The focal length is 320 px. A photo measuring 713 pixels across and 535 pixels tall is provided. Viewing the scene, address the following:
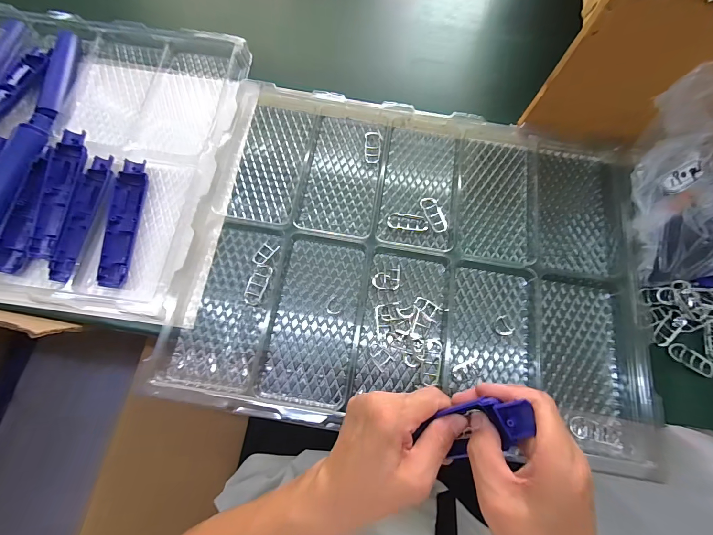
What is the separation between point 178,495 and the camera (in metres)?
0.462

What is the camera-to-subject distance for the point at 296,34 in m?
0.753

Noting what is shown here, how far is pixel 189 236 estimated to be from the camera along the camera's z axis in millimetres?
391

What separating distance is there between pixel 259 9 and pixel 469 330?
817mm

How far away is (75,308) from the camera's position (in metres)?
0.380

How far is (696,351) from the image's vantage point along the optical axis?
391 mm

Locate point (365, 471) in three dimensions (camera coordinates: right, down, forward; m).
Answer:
(0.007, 0.158, 0.251)

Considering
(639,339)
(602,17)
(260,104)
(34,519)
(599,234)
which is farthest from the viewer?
(34,519)

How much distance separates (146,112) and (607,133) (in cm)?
65.5

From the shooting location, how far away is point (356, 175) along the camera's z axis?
1.496 feet

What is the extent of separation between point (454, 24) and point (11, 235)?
74.1cm

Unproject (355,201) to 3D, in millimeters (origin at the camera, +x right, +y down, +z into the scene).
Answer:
(-1, -90, 443)

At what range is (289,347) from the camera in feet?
1.249

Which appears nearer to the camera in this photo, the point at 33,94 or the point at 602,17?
the point at 602,17

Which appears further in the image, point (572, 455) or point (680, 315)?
point (680, 315)

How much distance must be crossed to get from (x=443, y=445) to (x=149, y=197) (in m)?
0.448

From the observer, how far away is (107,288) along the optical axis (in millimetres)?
395

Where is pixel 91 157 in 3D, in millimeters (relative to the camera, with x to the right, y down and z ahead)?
(-349, -144, 425)

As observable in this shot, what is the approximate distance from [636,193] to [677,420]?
29.5 centimetres

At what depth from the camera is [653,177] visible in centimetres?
40.5

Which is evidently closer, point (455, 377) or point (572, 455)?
point (572, 455)

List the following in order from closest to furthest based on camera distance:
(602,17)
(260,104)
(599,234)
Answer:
(602,17), (599,234), (260,104)

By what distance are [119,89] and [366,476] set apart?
0.600m
